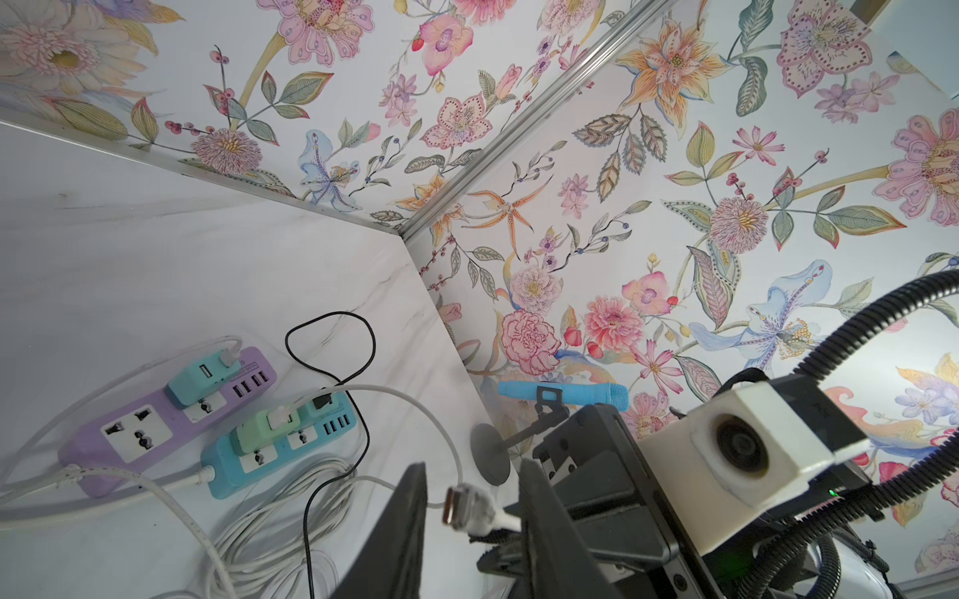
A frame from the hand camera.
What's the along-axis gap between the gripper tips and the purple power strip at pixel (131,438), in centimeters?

Approximately 12.8 centimeters

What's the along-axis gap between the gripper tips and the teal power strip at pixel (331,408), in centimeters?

Approximately 21.7 centimeters

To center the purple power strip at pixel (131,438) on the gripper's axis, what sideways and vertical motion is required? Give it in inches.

Left by 10.8 inches; down by 5.1 inches

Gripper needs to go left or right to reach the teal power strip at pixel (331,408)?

Left

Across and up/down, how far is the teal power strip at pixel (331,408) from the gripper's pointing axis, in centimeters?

Left by 15.9 centimeters; down by 18.9 centimeters

